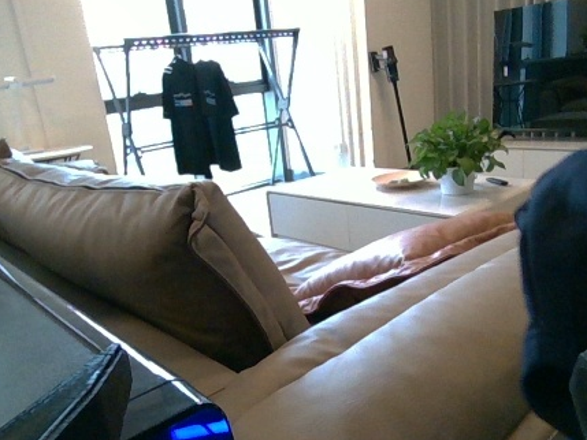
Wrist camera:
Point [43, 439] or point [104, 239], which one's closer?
Point [43, 439].
